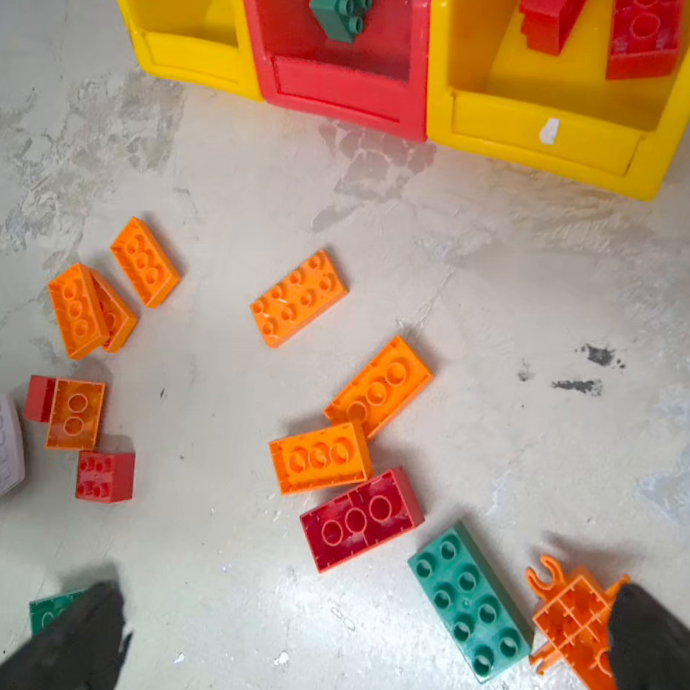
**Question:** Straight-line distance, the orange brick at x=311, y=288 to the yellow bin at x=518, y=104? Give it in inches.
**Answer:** 6.0

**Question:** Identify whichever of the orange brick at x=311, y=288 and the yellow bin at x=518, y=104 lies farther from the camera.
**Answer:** orange brick

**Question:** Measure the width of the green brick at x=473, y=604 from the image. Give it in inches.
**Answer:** 1.4

